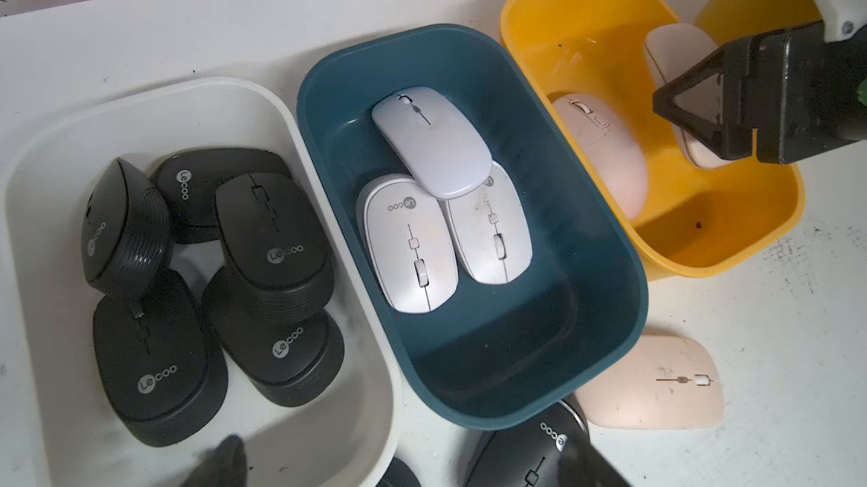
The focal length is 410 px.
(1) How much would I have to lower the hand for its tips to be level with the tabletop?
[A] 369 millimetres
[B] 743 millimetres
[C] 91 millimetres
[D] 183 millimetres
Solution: D
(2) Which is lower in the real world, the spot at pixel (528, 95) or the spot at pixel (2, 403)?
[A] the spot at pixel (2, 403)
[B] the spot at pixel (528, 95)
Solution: A
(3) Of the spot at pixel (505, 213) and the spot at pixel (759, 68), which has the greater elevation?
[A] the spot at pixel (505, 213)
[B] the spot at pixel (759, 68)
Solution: B
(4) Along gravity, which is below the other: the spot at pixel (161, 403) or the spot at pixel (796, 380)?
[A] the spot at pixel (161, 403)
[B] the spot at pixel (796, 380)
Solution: B
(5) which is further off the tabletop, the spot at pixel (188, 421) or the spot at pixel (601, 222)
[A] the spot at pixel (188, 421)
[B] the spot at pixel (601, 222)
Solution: B
